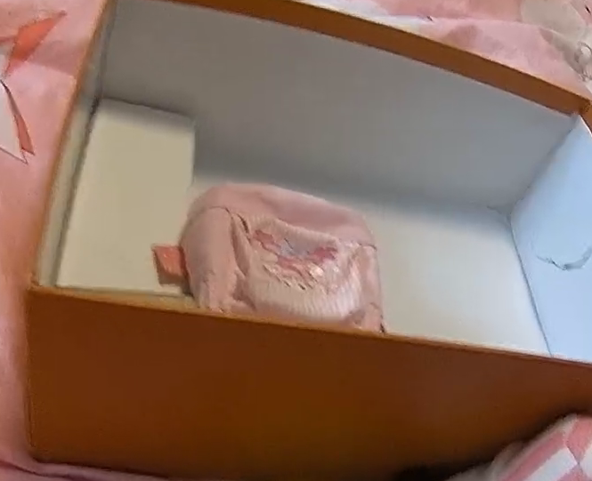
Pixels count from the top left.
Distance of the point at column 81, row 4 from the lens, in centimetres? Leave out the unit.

42.6

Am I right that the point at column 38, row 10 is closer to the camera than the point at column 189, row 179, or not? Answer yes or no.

no

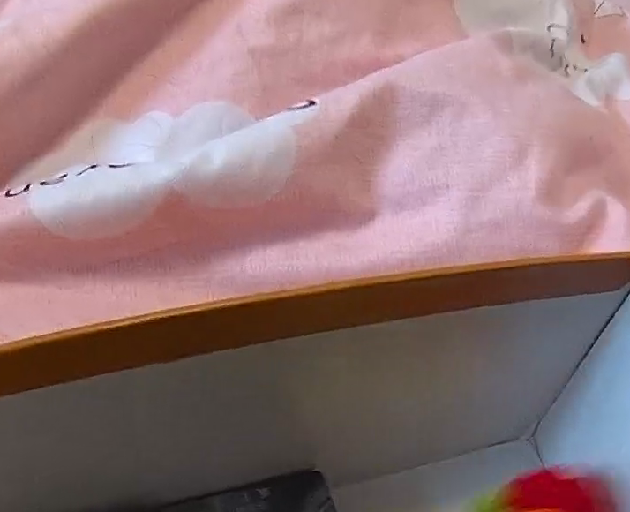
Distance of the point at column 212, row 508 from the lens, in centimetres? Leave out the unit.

20.1

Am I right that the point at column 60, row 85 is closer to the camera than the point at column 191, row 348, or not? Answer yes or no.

no

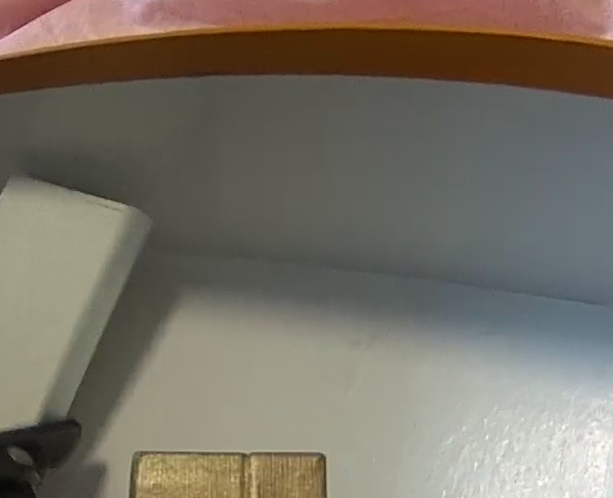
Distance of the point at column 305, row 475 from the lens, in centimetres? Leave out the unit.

13.1

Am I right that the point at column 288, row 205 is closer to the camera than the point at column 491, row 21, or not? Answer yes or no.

yes

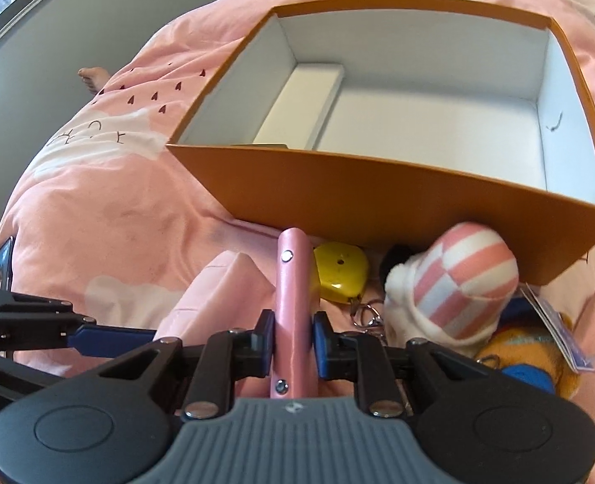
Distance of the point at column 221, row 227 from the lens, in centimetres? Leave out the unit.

30.2

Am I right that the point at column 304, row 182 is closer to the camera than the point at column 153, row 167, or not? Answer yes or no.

yes

